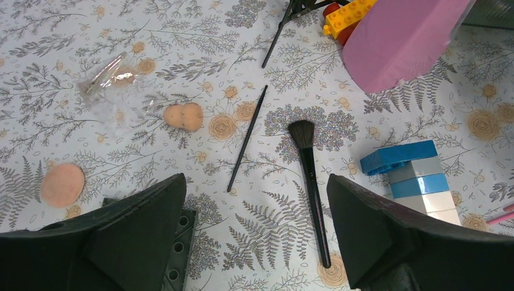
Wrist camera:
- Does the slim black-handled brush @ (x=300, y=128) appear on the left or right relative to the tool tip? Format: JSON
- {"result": "right"}
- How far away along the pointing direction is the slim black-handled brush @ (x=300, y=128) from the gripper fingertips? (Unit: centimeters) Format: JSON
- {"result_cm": 16.5}
